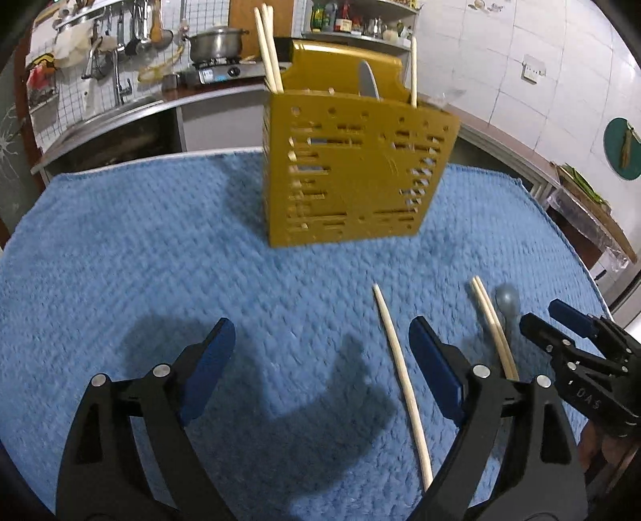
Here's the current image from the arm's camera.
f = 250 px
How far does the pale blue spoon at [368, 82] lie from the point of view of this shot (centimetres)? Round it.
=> The depth is 15 cm.
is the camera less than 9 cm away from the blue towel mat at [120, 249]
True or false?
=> False
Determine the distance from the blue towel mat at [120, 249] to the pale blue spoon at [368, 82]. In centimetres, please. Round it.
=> roughly 26 cm
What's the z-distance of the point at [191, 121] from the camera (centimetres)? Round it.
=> About 76 cm.
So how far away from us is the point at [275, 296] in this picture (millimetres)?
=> Close to 177 mm.
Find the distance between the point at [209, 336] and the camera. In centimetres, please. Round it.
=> Roughly 9 cm.
